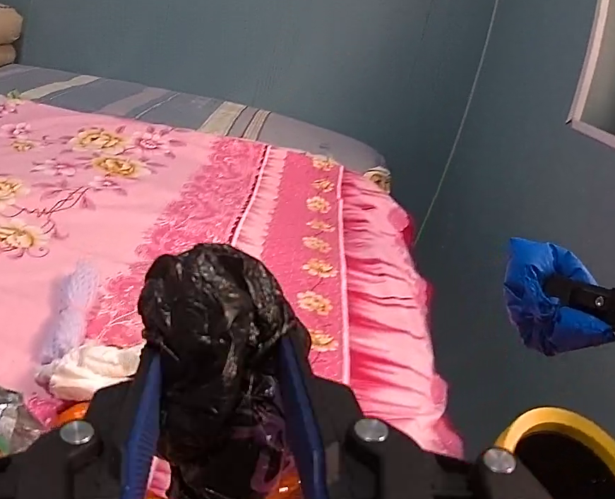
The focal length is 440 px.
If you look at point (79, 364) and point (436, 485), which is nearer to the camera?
point (436, 485)

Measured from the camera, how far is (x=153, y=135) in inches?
39.11

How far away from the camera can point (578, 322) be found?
0.208m

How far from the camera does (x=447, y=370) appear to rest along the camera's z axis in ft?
4.133

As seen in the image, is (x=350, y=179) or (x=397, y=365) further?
(x=350, y=179)

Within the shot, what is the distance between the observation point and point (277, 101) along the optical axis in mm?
1752

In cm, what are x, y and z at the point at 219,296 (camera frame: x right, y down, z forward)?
(-2.3, 1.2, 11.3)

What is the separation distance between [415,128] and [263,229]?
4.045 feet

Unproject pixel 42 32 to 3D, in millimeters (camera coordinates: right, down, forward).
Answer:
(-1224, -1068, 1612)

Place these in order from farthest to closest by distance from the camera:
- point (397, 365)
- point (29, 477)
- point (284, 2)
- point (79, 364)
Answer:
1. point (284, 2)
2. point (397, 365)
3. point (79, 364)
4. point (29, 477)

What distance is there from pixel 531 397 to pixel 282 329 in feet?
2.965

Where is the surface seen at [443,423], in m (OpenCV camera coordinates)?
(0.181, 0.216, 0.504)

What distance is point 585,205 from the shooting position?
2.662 ft

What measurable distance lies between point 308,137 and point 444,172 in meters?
0.670

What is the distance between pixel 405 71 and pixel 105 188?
1362mm

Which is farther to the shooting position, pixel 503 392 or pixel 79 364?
pixel 503 392

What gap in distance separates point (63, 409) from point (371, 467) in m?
0.368

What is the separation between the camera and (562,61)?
0.980m

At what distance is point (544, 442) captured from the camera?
435 mm

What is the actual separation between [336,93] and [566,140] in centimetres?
102.2

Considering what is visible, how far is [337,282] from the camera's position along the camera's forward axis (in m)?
0.683

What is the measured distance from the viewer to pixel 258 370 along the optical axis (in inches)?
4.53

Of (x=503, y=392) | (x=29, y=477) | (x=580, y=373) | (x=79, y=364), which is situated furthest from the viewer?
(x=503, y=392)
